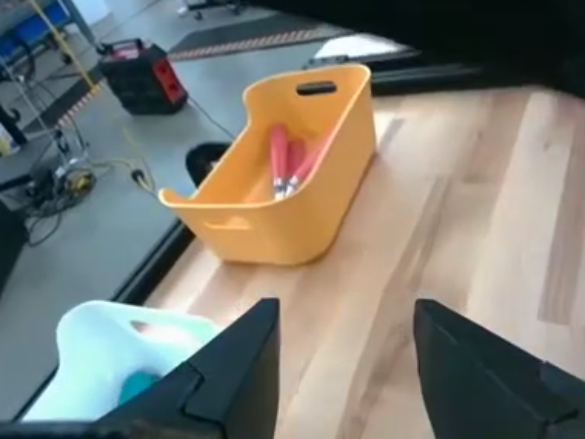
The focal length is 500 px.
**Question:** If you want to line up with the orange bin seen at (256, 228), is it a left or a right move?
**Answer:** left

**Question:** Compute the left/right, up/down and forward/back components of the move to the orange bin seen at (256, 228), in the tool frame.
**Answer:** 46 mm to the left / 71 mm down / 260 mm forward

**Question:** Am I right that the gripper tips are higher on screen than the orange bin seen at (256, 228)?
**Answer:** no

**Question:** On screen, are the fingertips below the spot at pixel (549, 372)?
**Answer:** no

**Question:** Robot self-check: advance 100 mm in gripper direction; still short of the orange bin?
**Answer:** yes

